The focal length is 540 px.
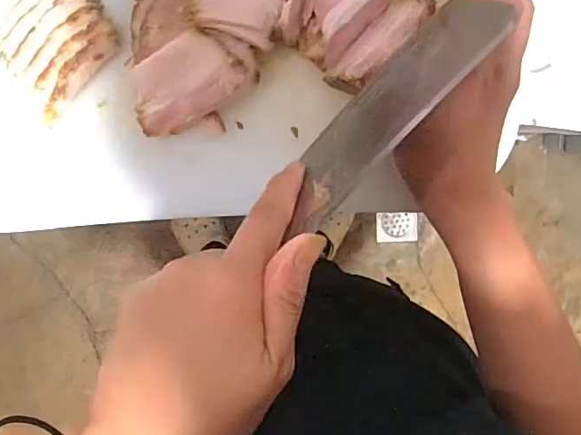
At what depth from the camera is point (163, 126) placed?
0.281m

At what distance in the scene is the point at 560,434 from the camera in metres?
0.255

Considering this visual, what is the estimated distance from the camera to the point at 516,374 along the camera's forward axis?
26.5 centimetres

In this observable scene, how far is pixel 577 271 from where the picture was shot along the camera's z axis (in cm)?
137.7

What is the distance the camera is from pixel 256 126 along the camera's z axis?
0.299m

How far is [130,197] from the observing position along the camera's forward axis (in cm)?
29.3

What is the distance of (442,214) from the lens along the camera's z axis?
27.4 cm

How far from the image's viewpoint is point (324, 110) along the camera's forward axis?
0.992 feet

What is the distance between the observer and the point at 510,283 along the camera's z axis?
0.271 m
